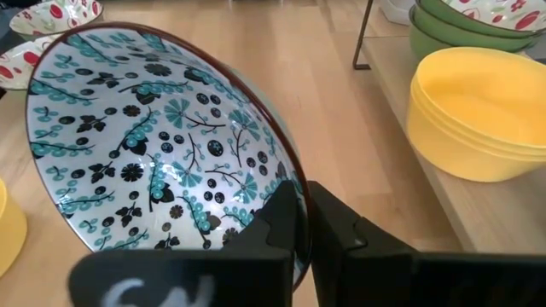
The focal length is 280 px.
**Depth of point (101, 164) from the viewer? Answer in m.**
0.137m

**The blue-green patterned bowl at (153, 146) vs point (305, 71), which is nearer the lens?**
the blue-green patterned bowl at (153, 146)

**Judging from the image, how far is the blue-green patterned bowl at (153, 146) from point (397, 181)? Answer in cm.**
22.5cm

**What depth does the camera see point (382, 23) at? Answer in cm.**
50.2cm

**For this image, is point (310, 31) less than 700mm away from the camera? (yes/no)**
yes

